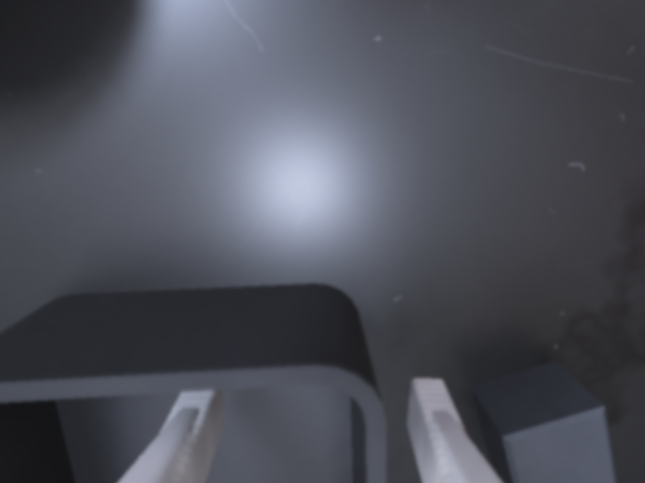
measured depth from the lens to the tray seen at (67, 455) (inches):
5.0
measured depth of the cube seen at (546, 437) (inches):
4.1
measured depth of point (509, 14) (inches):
4.2
